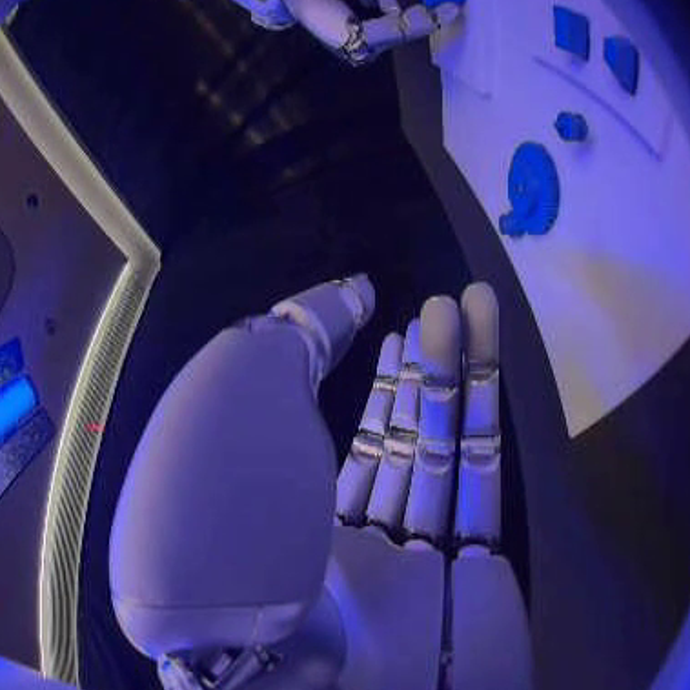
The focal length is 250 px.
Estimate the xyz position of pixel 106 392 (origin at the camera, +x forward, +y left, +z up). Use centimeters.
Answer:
(108.0, 149.5, -19.5)

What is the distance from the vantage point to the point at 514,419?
0.28 meters

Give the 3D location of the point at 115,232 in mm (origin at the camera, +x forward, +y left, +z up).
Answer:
(1209, 1571, 707)

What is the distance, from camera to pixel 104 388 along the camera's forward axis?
3.518 ft

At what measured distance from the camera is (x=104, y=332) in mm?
1107

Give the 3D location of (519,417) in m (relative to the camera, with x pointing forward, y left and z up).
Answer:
(0.269, -0.225, -0.067)

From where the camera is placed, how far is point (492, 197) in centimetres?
26.2

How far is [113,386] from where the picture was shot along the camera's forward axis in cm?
112.8

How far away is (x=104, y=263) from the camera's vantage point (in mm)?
1132

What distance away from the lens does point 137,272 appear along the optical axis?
1.35 m

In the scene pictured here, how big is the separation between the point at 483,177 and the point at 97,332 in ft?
6.23

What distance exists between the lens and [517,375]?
0.27 metres

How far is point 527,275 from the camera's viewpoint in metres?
0.22
